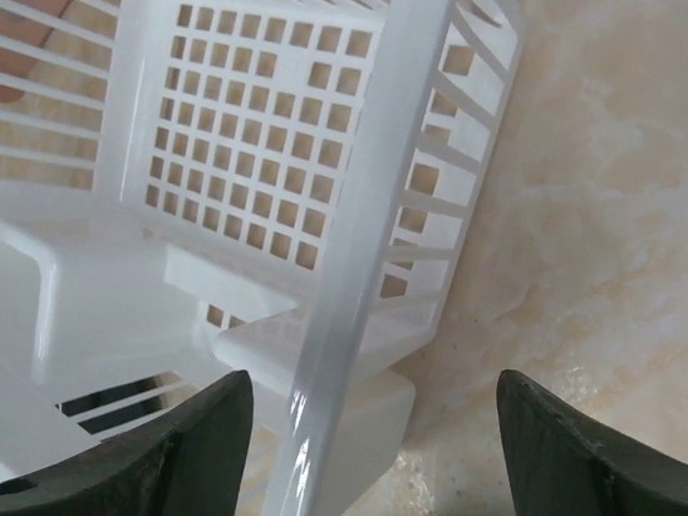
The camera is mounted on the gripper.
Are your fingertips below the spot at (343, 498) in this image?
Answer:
No.
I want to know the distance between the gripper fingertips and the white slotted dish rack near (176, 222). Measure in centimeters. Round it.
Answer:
I estimate 27 centimeters.
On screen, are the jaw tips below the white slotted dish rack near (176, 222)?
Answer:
Yes.
